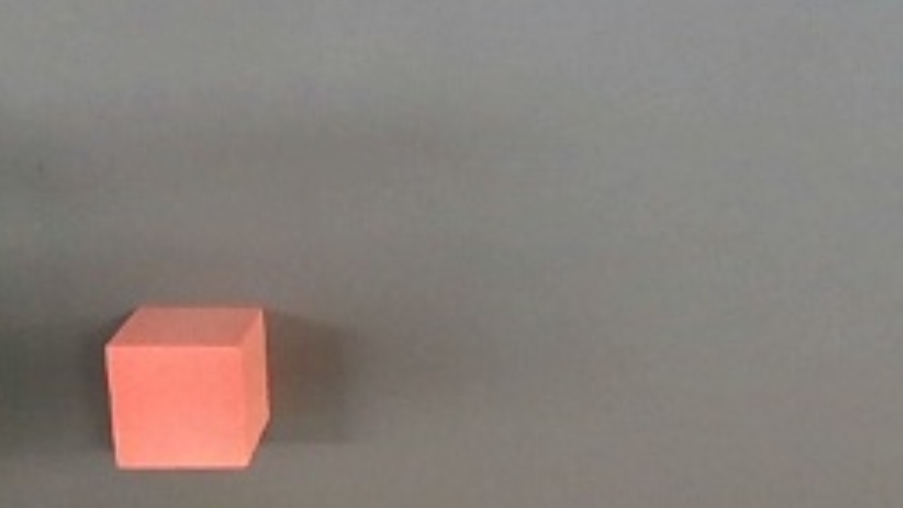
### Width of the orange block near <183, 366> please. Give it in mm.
72 mm.

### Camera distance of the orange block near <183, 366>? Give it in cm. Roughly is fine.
62 cm.

